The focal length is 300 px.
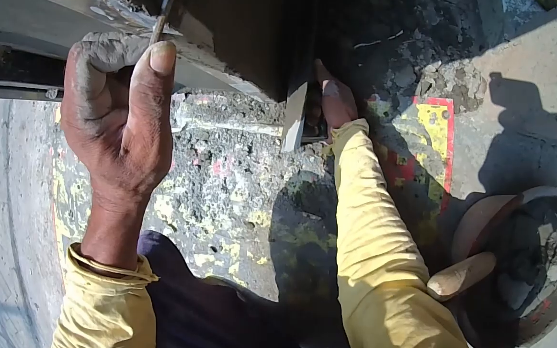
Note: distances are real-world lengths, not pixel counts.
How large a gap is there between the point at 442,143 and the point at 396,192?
0.431 ft

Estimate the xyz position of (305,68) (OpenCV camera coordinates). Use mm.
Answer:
(46, -172, 458)

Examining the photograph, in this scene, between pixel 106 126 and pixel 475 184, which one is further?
pixel 475 184

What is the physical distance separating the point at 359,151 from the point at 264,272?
34.1 centimetres

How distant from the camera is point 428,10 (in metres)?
0.482

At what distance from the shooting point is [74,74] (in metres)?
0.120

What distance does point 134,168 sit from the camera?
6.41 inches

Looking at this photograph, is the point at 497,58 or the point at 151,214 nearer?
the point at 497,58

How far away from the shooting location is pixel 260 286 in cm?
60.8

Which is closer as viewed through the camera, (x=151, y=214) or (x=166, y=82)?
(x=166, y=82)

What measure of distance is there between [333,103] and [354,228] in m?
0.188

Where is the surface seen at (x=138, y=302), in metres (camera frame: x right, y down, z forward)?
(-0.120, 0.112, 0.218)

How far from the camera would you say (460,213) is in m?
0.492

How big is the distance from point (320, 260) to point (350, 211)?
0.743 feet

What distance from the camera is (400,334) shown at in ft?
0.757

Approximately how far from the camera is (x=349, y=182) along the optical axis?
400 mm

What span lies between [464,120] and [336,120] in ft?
0.905

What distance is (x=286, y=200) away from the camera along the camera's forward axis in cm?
57.3

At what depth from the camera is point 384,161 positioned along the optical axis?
1.708 feet

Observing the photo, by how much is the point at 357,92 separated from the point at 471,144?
0.819 feet

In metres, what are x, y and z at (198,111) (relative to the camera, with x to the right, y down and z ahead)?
(-0.163, -0.128, 0.579)

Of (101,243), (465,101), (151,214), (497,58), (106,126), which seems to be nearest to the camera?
(106,126)

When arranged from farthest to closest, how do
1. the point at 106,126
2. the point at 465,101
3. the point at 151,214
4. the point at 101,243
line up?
the point at 151,214, the point at 465,101, the point at 101,243, the point at 106,126
